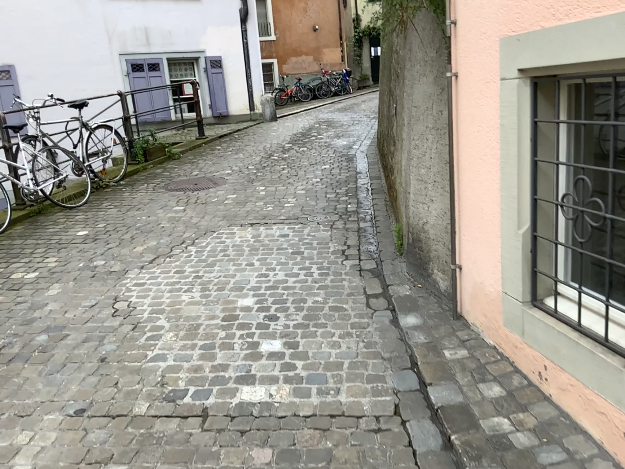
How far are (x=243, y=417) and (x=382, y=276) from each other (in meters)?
1.55

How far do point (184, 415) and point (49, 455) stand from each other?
519 mm

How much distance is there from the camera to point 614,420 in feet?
6.16

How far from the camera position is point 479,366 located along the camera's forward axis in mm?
2550

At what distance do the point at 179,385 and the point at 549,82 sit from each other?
2.02 metres

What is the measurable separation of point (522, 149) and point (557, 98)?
0.74 feet

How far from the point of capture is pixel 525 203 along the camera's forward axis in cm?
226

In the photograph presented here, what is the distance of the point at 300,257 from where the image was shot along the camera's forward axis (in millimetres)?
4136

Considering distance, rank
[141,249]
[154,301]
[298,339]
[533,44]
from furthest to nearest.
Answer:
[141,249] > [154,301] > [298,339] > [533,44]

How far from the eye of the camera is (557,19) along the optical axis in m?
1.92

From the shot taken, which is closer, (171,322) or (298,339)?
(298,339)

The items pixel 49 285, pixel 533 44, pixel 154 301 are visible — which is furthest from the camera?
pixel 49 285

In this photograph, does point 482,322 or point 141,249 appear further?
point 141,249

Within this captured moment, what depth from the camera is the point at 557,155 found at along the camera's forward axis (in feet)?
7.24

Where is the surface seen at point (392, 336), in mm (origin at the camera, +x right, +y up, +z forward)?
(410, -519, 2937)

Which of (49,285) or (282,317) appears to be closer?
(282,317)

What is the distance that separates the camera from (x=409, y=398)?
2427 millimetres

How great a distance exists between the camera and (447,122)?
314cm

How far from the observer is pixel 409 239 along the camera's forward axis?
4137 mm

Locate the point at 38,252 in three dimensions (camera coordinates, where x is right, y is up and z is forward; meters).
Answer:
(-2.23, -0.15, 4.71)

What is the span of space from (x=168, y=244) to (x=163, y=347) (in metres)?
1.79

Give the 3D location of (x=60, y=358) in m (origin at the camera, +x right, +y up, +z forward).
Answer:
(-1.28, -0.63, 2.93)

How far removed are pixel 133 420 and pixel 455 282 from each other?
68.1 inches
